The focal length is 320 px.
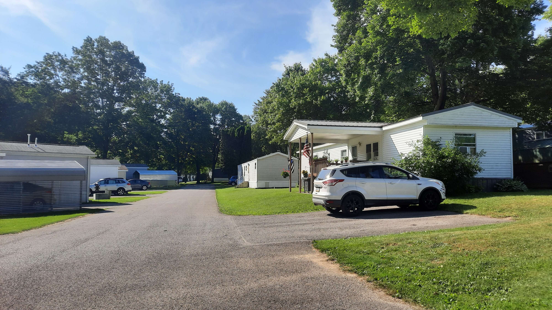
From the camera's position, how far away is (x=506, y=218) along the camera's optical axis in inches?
345

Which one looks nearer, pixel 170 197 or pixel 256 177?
pixel 170 197

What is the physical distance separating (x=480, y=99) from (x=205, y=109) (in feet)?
175

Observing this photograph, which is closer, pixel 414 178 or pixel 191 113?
pixel 414 178

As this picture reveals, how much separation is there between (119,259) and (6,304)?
2095mm

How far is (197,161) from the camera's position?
65625 mm

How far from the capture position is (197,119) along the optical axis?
214 ft

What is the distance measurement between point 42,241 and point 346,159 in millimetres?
17872

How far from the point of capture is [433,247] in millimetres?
5648

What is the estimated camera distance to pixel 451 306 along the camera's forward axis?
11.8 feet

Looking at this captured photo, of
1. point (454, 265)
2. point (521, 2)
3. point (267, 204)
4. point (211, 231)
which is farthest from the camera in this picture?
point (267, 204)

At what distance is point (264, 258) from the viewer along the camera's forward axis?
5.94 m

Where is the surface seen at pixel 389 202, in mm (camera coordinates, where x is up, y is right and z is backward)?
(-1591, 3819, -10906)

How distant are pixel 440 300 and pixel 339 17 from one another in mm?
27385

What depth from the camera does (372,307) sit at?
3797mm

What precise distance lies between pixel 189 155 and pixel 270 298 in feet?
215

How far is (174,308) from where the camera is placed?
3.85 meters

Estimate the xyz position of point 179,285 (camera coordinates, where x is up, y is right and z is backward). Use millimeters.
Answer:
(-1852, -1367, -4594)

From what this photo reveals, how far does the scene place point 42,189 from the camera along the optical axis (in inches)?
611

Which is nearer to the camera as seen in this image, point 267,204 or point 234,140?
point 267,204

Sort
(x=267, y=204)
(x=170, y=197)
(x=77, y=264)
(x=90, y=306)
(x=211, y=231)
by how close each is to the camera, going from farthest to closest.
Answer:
(x=170, y=197) > (x=267, y=204) > (x=211, y=231) > (x=77, y=264) > (x=90, y=306)

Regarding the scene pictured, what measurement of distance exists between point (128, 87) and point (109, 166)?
21393mm

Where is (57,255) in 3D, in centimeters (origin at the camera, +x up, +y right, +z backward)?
(-200, -433, -645)
